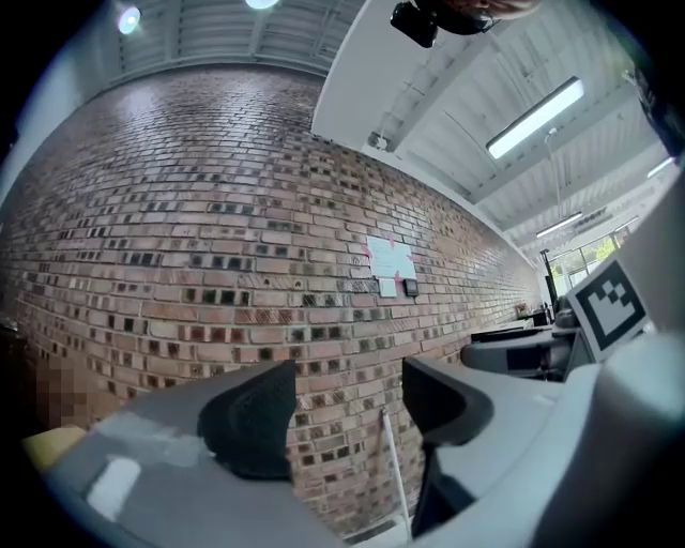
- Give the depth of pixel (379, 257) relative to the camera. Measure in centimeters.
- 78.0 centimeters from the camera.
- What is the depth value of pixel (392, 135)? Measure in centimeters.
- The depth is 123.7 centimeters.
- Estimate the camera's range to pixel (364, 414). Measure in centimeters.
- Estimated at 51.7 centimeters.
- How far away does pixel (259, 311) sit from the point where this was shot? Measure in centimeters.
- About 49.9 centimeters.
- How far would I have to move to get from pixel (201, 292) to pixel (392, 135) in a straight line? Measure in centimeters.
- Approximately 188.9 centimeters.
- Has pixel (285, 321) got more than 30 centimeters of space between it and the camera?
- Yes.
